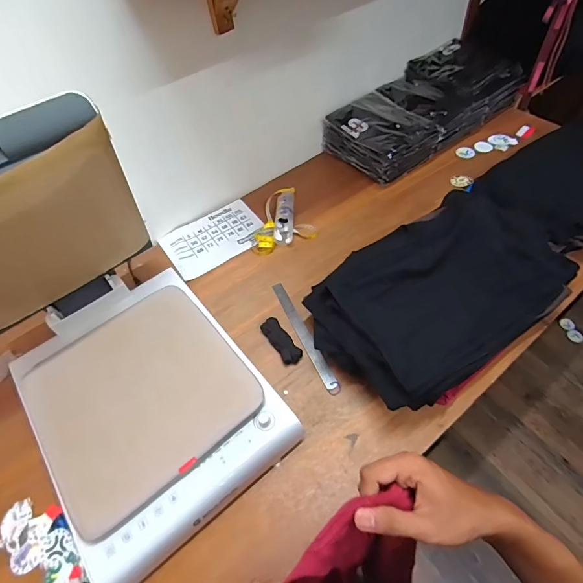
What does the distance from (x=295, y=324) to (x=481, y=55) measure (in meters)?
1.132

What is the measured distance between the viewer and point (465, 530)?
333 mm

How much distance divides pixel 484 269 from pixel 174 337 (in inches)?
27.40

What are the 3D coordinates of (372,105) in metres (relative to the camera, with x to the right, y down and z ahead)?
(0.272, -0.627, 1.271)

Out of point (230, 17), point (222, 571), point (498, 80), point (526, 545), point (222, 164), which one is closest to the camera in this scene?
point (526, 545)

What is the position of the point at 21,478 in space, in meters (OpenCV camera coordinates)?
(-0.581, 0.401, 0.811)

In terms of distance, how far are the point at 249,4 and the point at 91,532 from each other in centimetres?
121.4

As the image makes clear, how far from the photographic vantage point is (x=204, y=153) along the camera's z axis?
112.9 centimetres

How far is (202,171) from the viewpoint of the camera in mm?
1153

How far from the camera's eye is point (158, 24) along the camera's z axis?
2.962ft

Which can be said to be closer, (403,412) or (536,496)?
(403,412)

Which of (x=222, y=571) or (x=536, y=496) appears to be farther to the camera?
(x=536, y=496)

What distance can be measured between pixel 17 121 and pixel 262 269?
638 mm

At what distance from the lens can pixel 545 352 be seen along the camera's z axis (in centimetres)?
166.0

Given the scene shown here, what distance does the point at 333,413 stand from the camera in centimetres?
81.5

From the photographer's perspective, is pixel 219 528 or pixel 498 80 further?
pixel 498 80

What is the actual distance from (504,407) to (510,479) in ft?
0.925

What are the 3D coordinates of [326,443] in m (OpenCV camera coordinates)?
(0.073, 0.314, 0.780)

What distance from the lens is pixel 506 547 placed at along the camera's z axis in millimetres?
361

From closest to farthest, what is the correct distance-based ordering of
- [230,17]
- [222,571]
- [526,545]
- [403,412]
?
1. [526,545]
2. [222,571]
3. [403,412]
4. [230,17]

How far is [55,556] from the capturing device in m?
0.698

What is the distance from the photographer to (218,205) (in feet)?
4.015

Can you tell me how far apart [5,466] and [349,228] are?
1.030 metres
